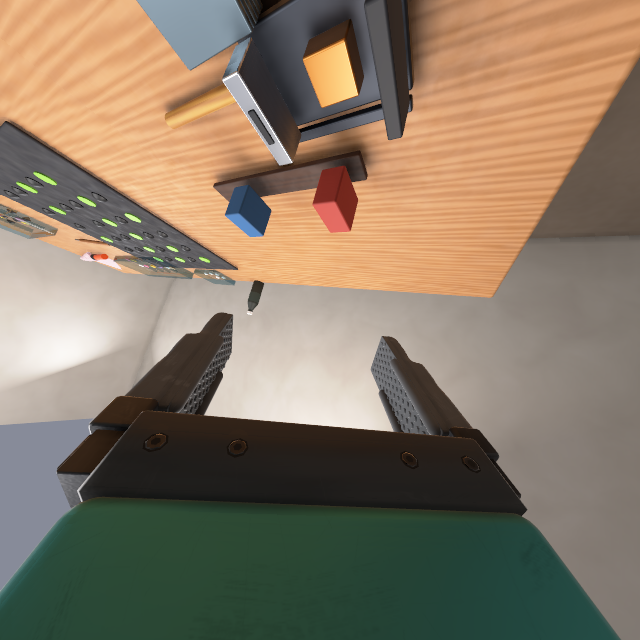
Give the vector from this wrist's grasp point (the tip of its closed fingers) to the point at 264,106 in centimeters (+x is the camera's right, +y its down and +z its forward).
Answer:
(-6.9, -31.2, 16.9)

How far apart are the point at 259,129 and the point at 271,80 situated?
0.204 feet

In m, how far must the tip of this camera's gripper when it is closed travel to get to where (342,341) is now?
1.781

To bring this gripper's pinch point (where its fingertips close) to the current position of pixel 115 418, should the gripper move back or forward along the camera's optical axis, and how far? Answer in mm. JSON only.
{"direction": "back", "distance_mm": 89}

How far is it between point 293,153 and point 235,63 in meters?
0.124

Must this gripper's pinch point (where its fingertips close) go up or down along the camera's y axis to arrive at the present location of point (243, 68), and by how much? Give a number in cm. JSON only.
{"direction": "up", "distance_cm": 32.6}

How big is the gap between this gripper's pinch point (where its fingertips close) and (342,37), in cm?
35.9

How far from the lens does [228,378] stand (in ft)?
7.637

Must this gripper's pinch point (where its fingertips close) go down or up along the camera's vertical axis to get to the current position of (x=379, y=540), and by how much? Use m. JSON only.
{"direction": "down", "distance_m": 0.025}

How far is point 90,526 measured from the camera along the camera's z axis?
37 mm

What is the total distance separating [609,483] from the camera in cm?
112.3

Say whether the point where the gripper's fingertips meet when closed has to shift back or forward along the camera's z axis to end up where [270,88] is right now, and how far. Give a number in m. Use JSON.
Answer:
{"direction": "forward", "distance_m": 0.175}

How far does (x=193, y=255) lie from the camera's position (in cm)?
126.8

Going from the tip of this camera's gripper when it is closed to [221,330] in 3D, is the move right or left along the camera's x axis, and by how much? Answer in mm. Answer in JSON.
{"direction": "left", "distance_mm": 43}

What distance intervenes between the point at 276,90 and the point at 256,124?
58mm

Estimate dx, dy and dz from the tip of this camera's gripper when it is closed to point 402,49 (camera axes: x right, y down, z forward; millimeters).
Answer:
(100, -316, 105)

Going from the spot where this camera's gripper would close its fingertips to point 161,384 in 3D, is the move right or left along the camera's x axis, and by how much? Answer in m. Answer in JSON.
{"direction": "left", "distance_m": 0.046}

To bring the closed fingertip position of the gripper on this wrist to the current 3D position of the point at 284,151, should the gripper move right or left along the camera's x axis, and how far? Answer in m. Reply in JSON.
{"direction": "left", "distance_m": 0.049}

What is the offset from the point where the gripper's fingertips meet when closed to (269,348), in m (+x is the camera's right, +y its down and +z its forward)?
(-0.474, 0.257, 2.061)

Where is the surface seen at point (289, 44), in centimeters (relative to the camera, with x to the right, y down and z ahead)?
(-4.0, -36.5, 30.7)
